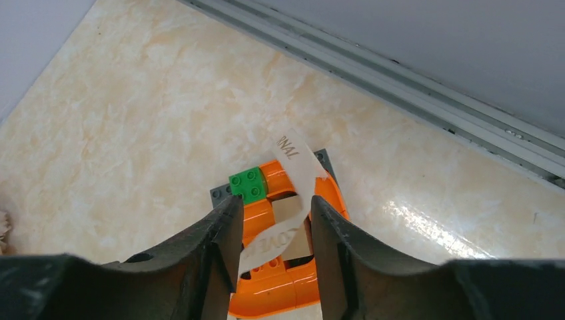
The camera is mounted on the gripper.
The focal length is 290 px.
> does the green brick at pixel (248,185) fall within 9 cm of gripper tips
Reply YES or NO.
NO
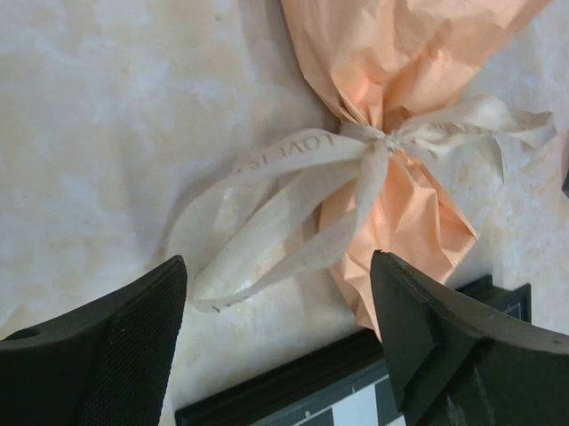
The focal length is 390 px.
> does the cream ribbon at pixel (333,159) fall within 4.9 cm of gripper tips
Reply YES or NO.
NO
